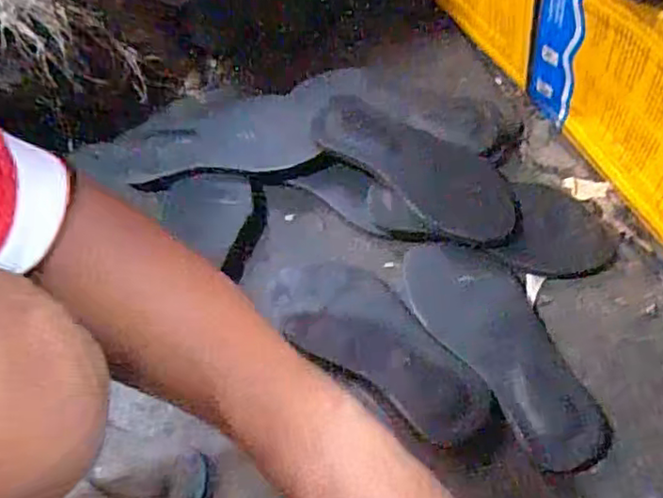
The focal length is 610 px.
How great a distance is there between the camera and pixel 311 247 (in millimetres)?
634

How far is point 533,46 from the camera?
599 millimetres

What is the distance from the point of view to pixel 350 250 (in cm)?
62.2

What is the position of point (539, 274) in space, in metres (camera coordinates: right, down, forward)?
(0.200, 0.025, 0.573)

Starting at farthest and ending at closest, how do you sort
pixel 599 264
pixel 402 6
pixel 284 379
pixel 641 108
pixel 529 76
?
pixel 402 6, pixel 529 76, pixel 599 264, pixel 641 108, pixel 284 379

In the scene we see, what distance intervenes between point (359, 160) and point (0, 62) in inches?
14.87

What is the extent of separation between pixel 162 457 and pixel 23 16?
0.450 metres

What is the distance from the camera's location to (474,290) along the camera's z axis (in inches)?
22.97

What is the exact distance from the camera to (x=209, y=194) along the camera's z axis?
66.9 cm

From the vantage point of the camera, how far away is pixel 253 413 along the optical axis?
0.314m

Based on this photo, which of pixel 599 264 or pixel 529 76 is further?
pixel 529 76

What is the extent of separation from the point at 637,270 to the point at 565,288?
0.230ft

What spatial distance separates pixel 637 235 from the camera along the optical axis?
566mm

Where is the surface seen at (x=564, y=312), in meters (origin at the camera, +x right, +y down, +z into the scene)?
(0.218, 0.059, 0.554)

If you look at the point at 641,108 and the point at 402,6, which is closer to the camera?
the point at 641,108

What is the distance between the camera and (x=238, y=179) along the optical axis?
2.208 feet

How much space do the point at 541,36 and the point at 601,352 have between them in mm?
306

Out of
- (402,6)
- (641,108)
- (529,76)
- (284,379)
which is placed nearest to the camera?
(284,379)

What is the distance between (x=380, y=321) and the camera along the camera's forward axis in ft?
1.920

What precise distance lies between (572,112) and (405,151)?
0.176 m

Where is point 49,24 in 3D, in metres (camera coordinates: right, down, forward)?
(-0.285, -0.230, 0.661)

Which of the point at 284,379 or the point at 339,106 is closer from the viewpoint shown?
the point at 284,379

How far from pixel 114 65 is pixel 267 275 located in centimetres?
29.6
